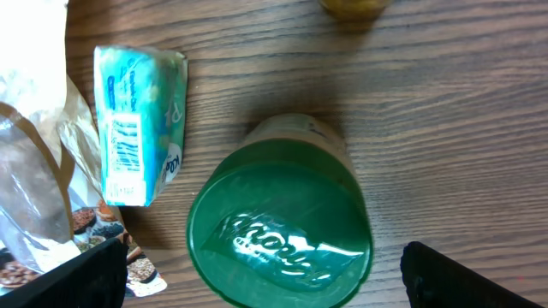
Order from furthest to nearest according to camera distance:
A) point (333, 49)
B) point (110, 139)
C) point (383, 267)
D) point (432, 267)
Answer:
point (383, 267), point (333, 49), point (110, 139), point (432, 267)

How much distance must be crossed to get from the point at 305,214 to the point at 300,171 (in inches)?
0.58

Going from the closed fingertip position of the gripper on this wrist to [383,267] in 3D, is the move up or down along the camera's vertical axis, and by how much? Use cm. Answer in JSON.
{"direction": "down", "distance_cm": 4.3}

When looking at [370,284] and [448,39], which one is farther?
[370,284]

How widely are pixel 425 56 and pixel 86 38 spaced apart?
0.20 metres

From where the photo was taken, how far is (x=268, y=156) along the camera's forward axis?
0.09m

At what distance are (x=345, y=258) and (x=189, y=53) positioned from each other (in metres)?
0.14

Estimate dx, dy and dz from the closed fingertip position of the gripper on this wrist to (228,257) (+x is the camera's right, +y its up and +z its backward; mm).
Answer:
(-15, -3, -4)

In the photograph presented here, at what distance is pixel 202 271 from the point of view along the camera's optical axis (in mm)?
101

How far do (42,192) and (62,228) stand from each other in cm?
2.4

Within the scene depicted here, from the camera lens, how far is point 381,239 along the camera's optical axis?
0.18 metres

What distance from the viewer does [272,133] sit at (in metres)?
0.12

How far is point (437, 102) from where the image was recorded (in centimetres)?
15.1

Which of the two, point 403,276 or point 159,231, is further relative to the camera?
point 159,231

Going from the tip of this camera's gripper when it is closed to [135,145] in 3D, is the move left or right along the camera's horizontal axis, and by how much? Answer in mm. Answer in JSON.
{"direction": "left", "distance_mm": 63}

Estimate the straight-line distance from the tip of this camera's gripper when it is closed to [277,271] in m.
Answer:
0.008

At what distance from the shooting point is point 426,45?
5.66 inches

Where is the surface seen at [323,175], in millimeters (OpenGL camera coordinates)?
(16, -7, -86)

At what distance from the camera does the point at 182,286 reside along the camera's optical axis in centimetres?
21.9

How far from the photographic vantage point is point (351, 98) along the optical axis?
15.7cm

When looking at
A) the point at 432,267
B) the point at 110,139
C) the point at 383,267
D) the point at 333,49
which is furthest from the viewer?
the point at 383,267

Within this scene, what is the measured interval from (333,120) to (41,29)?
15.3 cm

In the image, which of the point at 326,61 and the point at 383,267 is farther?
the point at 383,267

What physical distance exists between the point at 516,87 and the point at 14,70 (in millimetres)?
250

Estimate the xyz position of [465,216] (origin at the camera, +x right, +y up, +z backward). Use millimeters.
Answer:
(119, -39, -169)

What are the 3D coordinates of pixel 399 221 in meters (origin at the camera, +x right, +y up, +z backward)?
(0.081, -0.044, -0.176)

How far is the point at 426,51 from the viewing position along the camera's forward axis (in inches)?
5.69
